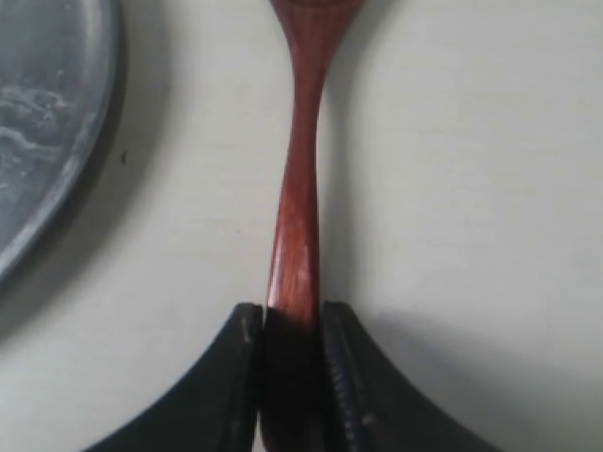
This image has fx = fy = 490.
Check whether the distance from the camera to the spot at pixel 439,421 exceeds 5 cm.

Yes.

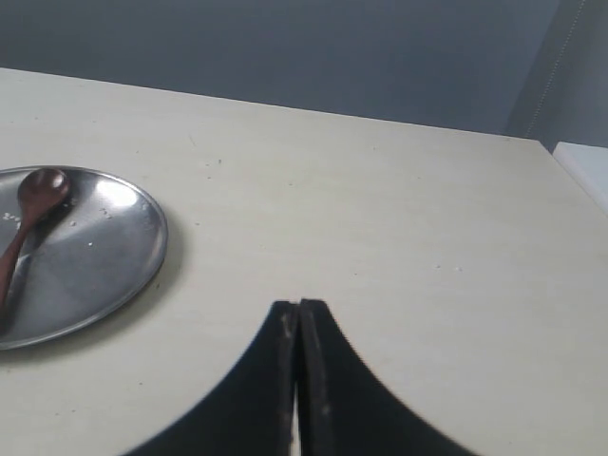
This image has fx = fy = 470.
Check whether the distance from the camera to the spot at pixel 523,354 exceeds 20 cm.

Yes.

